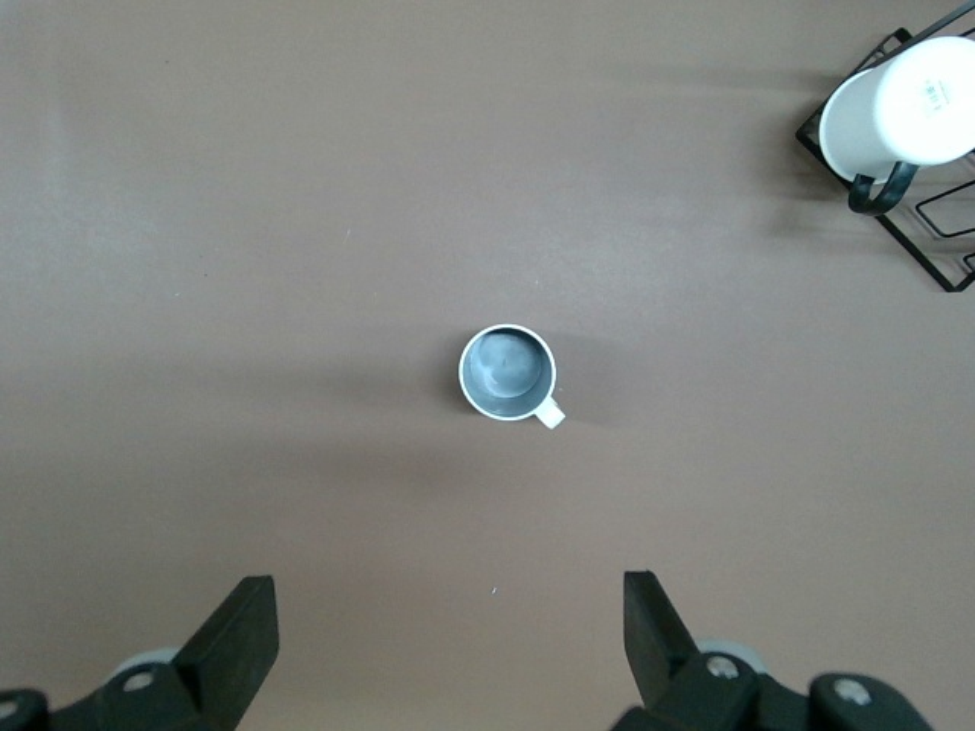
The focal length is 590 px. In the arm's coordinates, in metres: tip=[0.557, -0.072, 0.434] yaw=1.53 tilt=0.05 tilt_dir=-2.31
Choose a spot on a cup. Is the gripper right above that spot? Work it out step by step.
Cup: pixel (506, 372)
Where the gripper would land: (491, 390)
Gap right in the picture ≈ 0.014 m
Gap up in the picture ≈ 0.018 m
Picture right, in the arm's axes = (cos(yaw), sin(yaw)) = (cos(1.53), sin(1.53)) = (0.041, 0.999)
Picture up, in the arm's axes = (-sin(yaw), cos(yaw)) = (-0.999, 0.041)
Move = gap right × picture right + gap up × picture up = 0.014 × (0.041, 0.999) + 0.018 × (-0.999, 0.041) = (-0.017, 0.015) m
Target = tip + move = (0.557, -0.072) + (-0.017, 0.015) = (0.540, -0.057) m
Length of the move = √((-0.017)² + 0.015²) = 0.023 m
Lined up (within 0.02 m)? 0.023 ≥ 0.02, so no
